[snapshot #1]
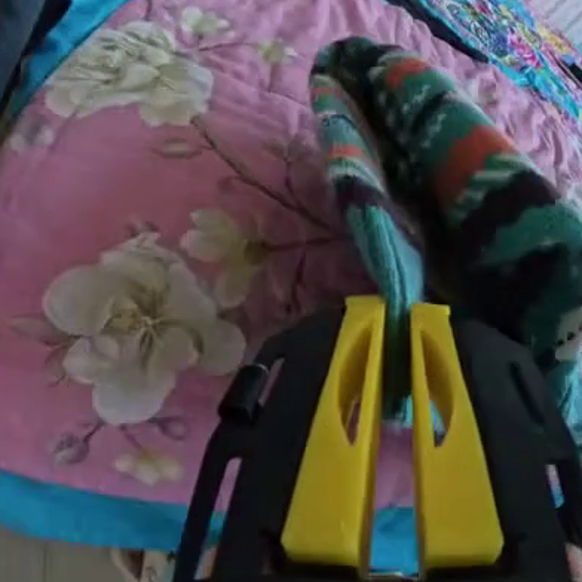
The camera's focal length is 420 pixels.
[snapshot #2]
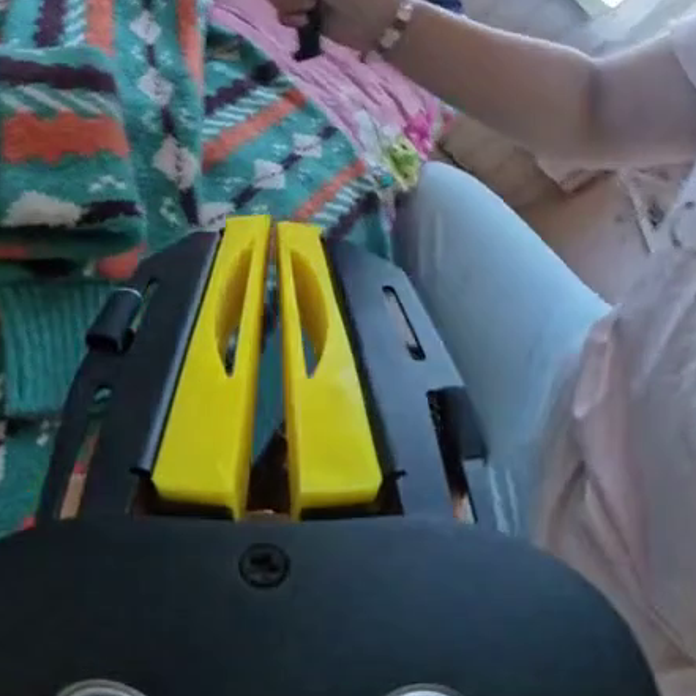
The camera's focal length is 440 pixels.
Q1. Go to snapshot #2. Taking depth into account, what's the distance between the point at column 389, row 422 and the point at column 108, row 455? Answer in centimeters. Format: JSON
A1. {"result_cm": 4.7}

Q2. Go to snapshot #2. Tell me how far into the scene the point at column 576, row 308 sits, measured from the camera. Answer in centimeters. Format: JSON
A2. {"result_cm": 47.2}

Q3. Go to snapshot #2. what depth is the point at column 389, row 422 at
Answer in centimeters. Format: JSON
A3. {"result_cm": 7.8}

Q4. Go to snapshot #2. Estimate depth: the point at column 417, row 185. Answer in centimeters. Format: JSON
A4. {"result_cm": 64.4}

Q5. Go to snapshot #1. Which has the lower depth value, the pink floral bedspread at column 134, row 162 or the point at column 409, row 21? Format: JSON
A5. {"result": "pink floral bedspread at column 134, row 162"}

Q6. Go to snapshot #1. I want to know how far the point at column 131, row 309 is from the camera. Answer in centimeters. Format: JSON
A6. {"result_cm": 29.0}

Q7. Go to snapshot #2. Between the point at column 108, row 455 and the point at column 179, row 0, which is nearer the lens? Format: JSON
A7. {"result": "point at column 108, row 455"}

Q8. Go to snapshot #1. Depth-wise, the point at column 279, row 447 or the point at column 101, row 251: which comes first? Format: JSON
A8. {"result": "point at column 279, row 447"}

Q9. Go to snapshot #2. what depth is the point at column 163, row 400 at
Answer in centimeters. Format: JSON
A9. {"result_cm": 7.4}

